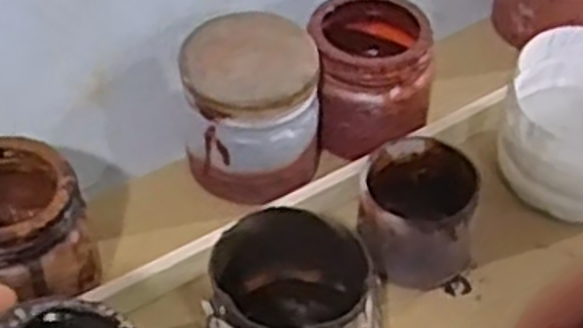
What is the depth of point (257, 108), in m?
0.374
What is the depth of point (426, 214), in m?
0.367
